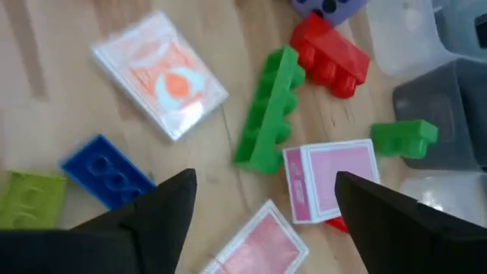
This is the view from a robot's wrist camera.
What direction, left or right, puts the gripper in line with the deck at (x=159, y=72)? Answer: Left.
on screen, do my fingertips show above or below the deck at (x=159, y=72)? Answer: Below.
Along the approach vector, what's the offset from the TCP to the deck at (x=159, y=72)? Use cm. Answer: Approximately 10.8 cm.
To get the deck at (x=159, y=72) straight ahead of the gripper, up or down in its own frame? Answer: Up.
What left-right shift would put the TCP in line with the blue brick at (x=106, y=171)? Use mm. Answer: 106 mm left.
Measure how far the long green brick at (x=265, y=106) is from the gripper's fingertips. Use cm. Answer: Approximately 12.8 cm.
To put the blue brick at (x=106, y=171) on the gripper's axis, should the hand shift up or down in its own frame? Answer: Down.
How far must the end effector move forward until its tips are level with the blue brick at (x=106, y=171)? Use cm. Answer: Approximately 5.6 cm.
